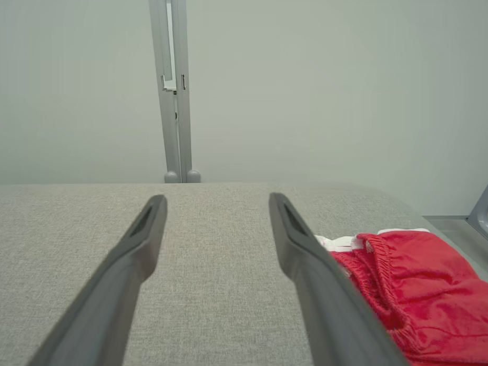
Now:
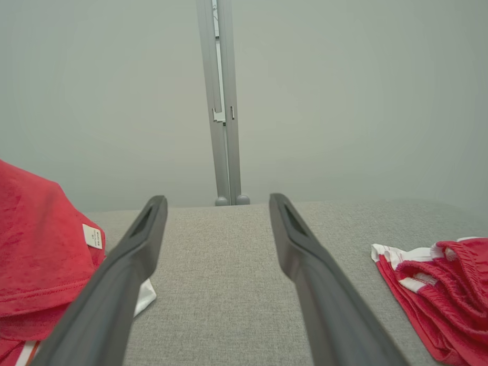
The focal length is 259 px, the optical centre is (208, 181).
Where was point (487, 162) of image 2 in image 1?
[426, 150]
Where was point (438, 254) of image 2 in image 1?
[358, 245]
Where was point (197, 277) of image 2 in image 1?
hidden
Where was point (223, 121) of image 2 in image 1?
[174, 90]
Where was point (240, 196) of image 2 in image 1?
[191, 171]
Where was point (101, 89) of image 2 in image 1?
[33, 43]
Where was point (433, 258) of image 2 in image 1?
[353, 249]
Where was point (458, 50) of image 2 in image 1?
[412, 36]
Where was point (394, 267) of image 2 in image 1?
hidden
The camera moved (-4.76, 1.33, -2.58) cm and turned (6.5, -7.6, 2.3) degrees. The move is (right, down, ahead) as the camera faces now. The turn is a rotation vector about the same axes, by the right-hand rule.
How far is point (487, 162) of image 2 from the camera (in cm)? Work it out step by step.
Match in image 1: (426, 150)
Lens distortion: too large to triangulate
Depth by eye ≈ 67.6 cm
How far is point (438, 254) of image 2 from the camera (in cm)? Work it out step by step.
Match in image 1: (358, 245)
Lens distortion: too large to triangulate
Depth by eye ≈ 26.9 cm
